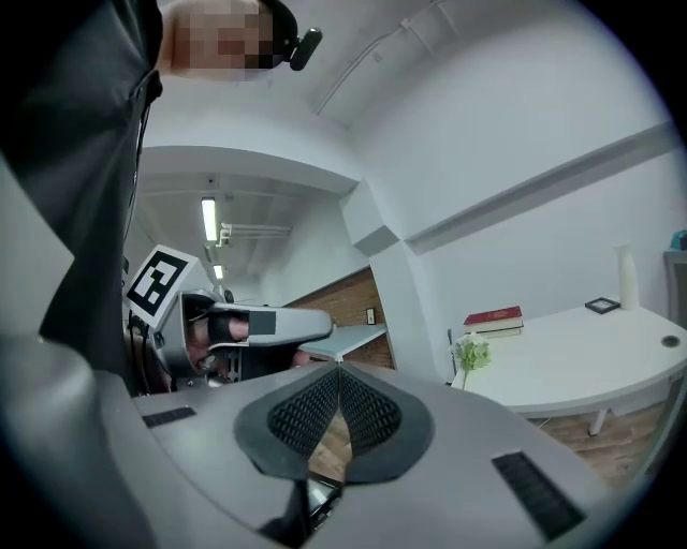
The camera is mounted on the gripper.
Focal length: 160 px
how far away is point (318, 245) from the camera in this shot Maybe 2.41 m.
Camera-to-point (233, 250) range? Maybe 3.82 m.
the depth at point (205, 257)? About 3.42 m.
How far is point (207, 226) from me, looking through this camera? Estimated at 2.20 m.
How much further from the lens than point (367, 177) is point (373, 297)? Estimated 0.56 m.
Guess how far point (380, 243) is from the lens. I'd say 1.43 m.
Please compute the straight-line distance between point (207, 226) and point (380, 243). Roughly 2.76 m in a straight line.
